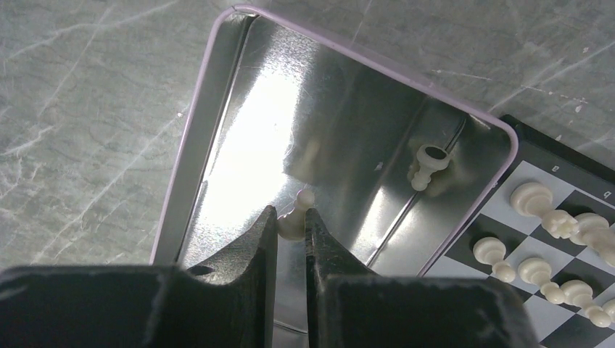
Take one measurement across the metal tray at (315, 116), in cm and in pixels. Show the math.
Actual size ≈ 14.4 cm
Opposite edges: (185, 130), (473, 208)
Apparent size = √((473 - 185)² + (208 - 130)²) = 298 px
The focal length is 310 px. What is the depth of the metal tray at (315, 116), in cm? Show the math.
Distance from the camera = focal length · actual size / apparent size = 310 · 14.4 / 298 = 15.0 cm
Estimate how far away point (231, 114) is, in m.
0.161
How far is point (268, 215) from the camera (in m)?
0.128
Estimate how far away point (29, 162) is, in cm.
18.4
